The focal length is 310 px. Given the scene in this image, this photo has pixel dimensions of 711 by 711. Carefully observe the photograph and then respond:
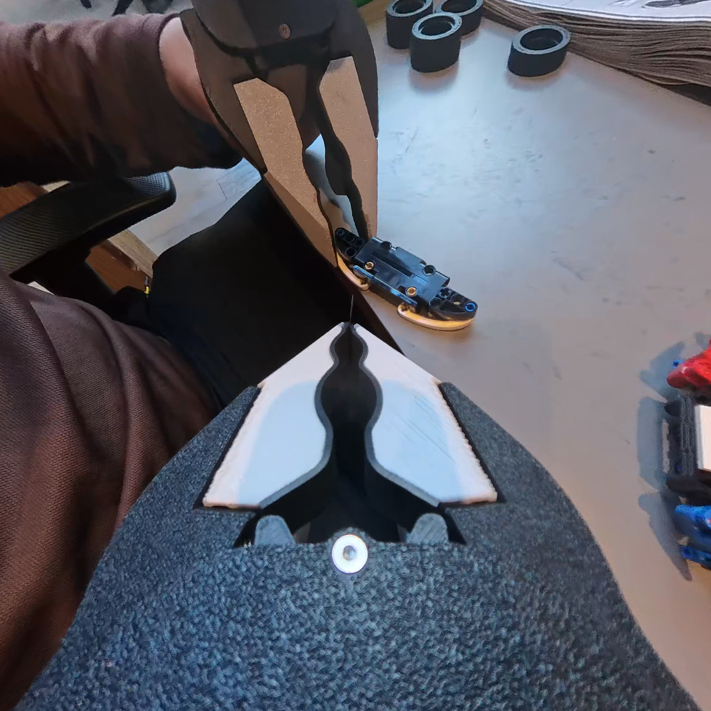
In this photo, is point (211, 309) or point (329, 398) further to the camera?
point (211, 309)

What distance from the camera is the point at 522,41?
0.255m

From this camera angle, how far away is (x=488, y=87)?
0.841ft

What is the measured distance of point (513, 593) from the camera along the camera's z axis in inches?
1.85

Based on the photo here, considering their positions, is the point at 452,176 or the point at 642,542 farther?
the point at 452,176

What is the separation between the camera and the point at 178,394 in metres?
0.219

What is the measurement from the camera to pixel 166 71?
20.9 centimetres

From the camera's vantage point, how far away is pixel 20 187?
1.838 ft

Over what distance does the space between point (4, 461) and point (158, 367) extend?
94 millimetres

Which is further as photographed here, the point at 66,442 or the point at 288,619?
the point at 66,442

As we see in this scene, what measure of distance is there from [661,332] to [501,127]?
0.607 ft

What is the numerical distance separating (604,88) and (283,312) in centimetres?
30.7

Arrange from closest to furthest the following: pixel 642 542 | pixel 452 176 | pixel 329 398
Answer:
pixel 329 398 → pixel 642 542 → pixel 452 176

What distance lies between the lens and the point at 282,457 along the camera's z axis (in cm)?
7.2

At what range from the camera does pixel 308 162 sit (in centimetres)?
25.7

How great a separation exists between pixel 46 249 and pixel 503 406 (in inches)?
16.49

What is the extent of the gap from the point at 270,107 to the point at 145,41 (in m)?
0.130

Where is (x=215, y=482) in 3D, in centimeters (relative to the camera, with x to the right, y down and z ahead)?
(-3.1, 2.8, 6.7)

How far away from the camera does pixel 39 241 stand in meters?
0.296

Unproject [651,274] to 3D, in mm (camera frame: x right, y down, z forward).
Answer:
(162, -44, 170)

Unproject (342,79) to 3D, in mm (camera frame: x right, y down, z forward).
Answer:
(-7, -151, 170)

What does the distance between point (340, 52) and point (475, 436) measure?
0.208 meters

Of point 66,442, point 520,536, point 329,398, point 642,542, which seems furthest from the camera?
point 66,442
